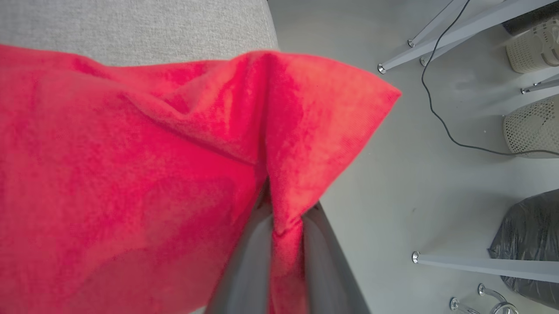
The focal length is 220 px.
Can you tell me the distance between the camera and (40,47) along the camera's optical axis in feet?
0.42

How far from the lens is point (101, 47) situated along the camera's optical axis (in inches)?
5.67

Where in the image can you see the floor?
(392, 174)

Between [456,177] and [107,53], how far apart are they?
4.142 ft

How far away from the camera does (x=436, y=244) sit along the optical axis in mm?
877

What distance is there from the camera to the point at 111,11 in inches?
5.94

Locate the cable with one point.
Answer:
(441,117)

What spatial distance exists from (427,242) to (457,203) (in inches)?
10.37

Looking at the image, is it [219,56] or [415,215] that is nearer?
[219,56]

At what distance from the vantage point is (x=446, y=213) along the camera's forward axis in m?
0.92

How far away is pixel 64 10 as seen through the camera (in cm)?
13.8

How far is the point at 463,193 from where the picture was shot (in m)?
0.97

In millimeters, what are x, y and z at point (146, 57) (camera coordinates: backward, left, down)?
(-156, 97, -73)

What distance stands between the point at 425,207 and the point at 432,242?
0.15 m

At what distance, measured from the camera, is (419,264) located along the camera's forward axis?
0.84 meters

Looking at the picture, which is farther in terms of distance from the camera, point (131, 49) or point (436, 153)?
point (436, 153)

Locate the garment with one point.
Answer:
(130, 174)

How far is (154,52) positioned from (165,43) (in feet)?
0.04

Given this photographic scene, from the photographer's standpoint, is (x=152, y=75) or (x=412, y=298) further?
(x=412, y=298)

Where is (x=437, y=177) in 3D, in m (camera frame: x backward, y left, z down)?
(-0.930, -0.705, 0.090)
